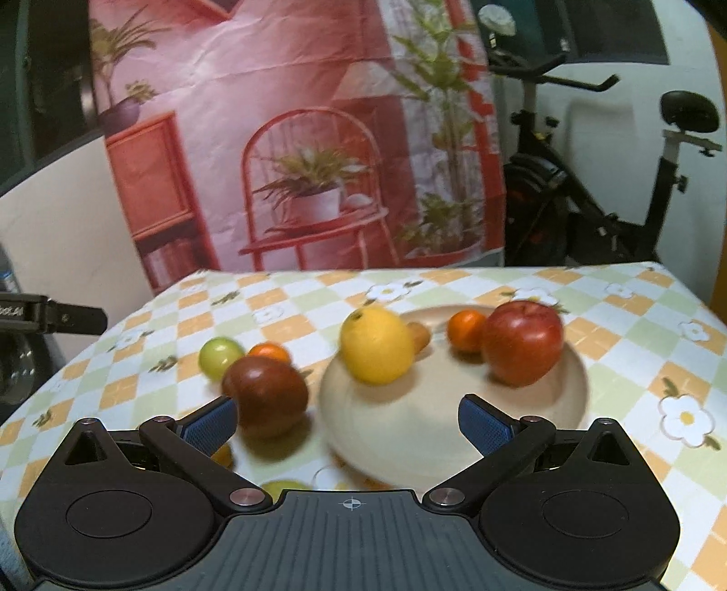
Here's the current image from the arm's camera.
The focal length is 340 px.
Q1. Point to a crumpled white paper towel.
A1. This photo doesn't show any crumpled white paper towel.

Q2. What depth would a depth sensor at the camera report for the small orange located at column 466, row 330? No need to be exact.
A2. around 26 centimetres

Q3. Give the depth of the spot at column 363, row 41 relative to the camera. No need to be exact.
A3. around 75 centimetres

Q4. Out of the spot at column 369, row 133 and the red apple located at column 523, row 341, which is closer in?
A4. the red apple located at column 523, row 341

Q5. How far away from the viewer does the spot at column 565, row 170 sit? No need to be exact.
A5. around 93 centimetres

